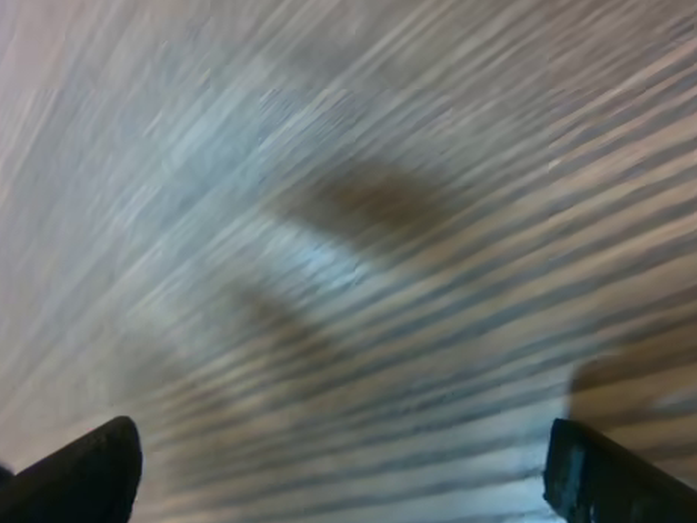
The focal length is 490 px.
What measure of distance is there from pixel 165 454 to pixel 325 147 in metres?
0.148

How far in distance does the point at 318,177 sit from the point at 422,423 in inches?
2.68

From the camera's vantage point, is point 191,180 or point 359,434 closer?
point 359,434

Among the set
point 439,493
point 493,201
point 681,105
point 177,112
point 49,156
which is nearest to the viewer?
point 681,105

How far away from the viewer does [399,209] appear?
0.115 m

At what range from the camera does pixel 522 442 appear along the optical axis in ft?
0.353

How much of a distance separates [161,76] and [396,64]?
0.088 meters

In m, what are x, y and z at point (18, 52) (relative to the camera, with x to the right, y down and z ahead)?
(-0.143, -0.091, 0.211)

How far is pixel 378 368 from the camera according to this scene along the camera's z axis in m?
0.127

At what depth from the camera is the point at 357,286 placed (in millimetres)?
127

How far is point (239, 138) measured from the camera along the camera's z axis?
0.142 m

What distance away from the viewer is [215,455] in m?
0.179

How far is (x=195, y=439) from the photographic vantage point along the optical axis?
0.184m

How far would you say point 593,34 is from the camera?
0.086m

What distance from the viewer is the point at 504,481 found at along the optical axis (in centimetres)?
11.2

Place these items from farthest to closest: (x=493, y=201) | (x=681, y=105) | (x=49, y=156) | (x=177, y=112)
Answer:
(x=49, y=156) > (x=177, y=112) > (x=493, y=201) > (x=681, y=105)

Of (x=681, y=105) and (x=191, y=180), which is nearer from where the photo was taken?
(x=681, y=105)

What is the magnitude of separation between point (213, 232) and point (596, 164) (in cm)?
11.1

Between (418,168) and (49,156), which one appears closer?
(418,168)

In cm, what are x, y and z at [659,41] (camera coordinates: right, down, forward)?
(5.2, -3.7, 8.1)

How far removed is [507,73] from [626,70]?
0.069 feet

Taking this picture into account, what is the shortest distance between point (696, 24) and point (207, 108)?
121mm

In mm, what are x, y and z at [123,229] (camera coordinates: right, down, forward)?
(-86, -12, 187)
